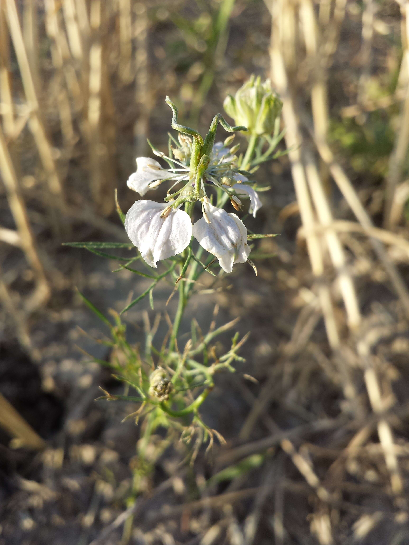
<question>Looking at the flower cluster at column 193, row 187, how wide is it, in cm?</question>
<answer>3.0 cm</answer>
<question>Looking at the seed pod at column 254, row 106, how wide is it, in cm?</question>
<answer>1.1 cm</answer>
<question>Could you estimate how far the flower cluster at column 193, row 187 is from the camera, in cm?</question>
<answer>11.7 cm</answer>
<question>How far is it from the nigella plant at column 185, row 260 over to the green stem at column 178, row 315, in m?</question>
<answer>0.021 m</answer>
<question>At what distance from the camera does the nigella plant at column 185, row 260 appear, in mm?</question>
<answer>123 mm</answer>
